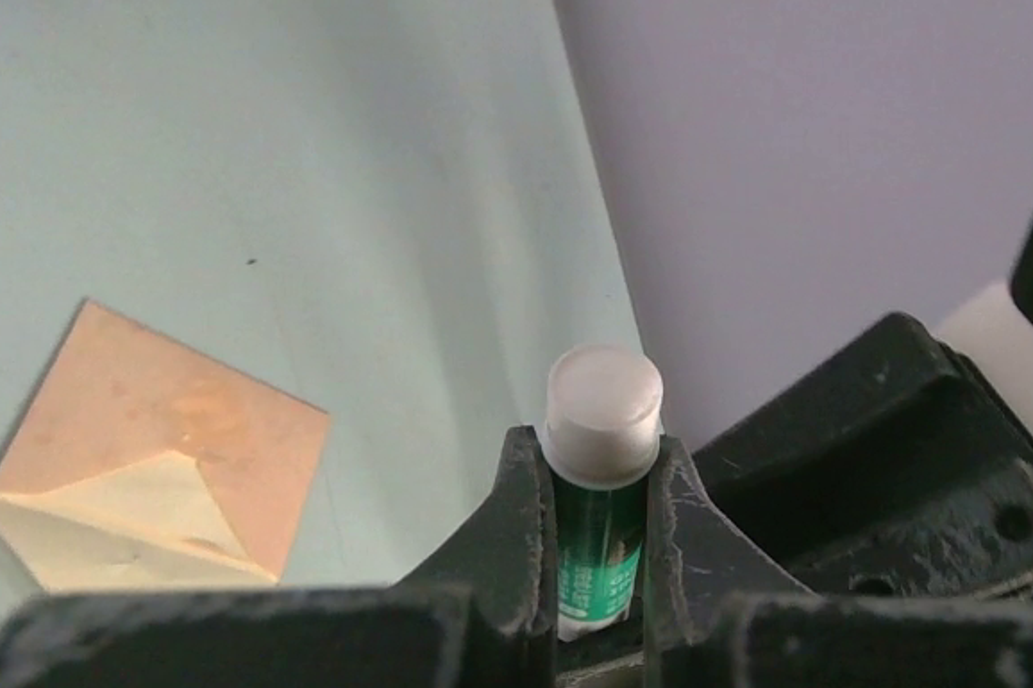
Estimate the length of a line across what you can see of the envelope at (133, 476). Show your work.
Physical size: about 16.0 cm
Edges: (21, 423), (288, 550)
Size in the image = sqrt((288 - 21)^2 + (550 - 423)^2) = 296 px
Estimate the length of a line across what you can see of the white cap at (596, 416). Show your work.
Physical size: about 1.7 cm
Edges: (547, 413), (658, 420)
Size in the image = sqrt((658 - 547)^2 + (420 - 413)^2) = 111 px
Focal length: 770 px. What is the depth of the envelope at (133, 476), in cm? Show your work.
Distance from the camera = focal length * physical size / size in the image = 770 * 16.0 / 296 = 41.6 cm
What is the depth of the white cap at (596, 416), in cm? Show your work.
Distance from the camera = focal length * physical size / size in the image = 770 * 1.7 / 111 = 11.8 cm
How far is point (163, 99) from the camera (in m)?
0.48
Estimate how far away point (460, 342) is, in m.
0.65
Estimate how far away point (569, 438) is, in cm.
11.7
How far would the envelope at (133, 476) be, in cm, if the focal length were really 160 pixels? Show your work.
Distance from the camera = focal length * physical size / size in the image = 160 * 16.0 / 296 = 8.6 cm
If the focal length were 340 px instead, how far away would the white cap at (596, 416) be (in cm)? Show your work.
Distance from the camera = focal length * physical size / size in the image = 340 * 1.7 / 111 = 5.2 cm
